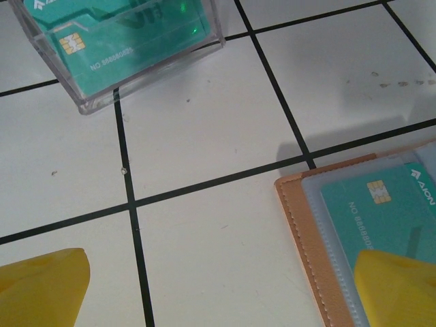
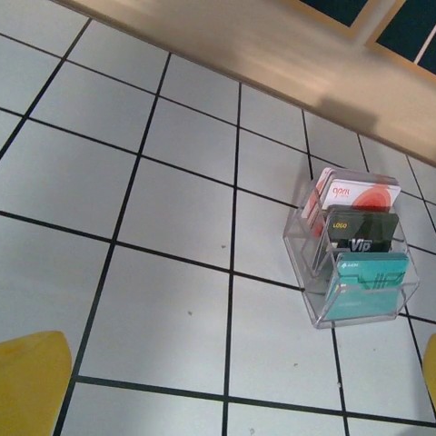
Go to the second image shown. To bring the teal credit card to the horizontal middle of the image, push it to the left.
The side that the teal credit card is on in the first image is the left.
